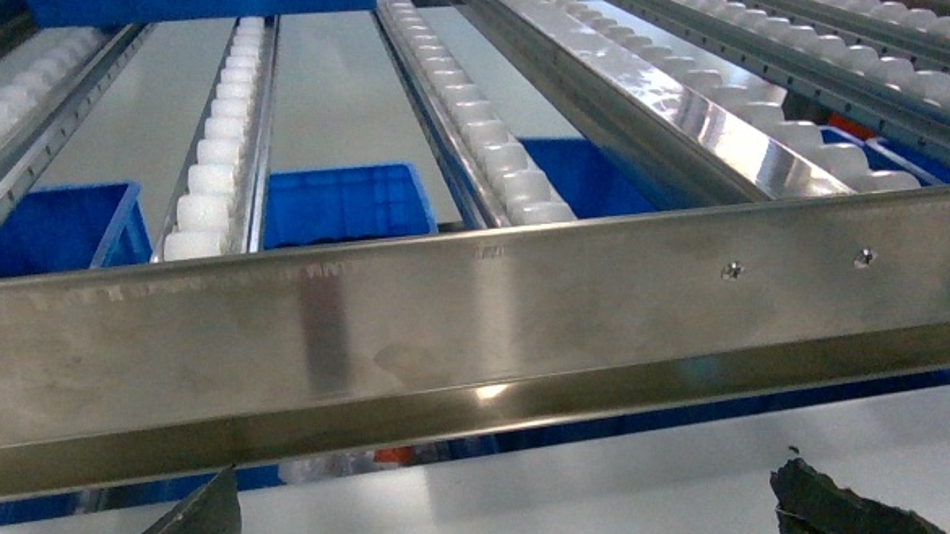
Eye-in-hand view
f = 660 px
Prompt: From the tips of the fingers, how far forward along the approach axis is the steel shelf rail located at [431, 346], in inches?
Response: 5.2 in

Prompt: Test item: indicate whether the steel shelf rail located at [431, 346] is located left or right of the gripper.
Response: left

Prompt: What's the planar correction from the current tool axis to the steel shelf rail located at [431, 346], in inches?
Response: 0.5 in left, then 1.8 in down

